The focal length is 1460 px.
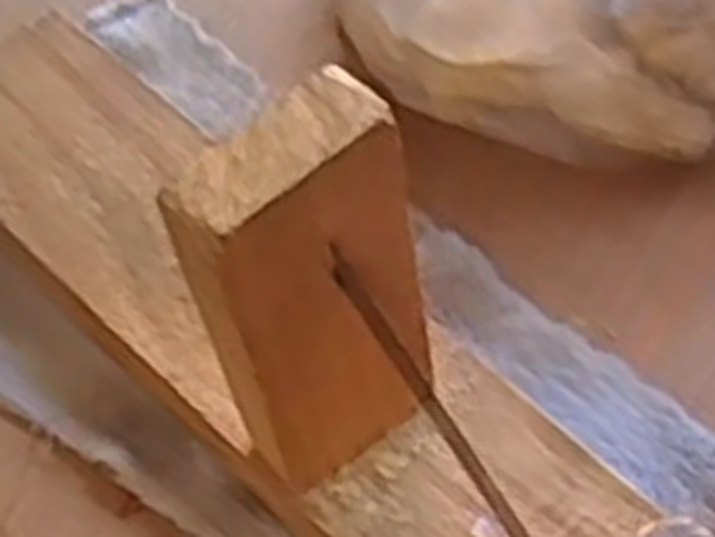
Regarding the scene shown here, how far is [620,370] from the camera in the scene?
0.369m

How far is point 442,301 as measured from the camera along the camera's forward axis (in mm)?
386

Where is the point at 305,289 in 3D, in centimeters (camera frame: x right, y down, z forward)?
(-1.0, 0.4, 28.4)

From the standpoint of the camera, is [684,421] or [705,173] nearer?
[684,421]

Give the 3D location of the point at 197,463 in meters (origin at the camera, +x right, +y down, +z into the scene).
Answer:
(-0.039, 0.048, 0.362)

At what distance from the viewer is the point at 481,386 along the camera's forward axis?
34.8cm

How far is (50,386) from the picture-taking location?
380 mm

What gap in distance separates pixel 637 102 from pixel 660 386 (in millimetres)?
81

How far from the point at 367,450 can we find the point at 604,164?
123 millimetres

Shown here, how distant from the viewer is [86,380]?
0.381m

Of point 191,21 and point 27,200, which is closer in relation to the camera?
point 27,200

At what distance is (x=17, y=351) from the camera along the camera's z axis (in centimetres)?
38.7

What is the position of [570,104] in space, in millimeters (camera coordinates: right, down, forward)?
(58, -44, 398)

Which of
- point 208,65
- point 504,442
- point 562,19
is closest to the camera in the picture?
point 504,442

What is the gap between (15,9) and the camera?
0.470m

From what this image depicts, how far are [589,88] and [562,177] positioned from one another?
2.9 centimetres

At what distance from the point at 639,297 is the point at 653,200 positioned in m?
0.033

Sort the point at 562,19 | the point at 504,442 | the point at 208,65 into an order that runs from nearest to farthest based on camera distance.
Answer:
1. the point at 504,442
2. the point at 562,19
3. the point at 208,65

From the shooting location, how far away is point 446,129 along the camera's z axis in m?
0.418

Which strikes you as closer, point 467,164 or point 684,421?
point 684,421

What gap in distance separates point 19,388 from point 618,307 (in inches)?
6.22

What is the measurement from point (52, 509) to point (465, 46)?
16.4cm

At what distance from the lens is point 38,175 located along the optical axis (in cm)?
40.0
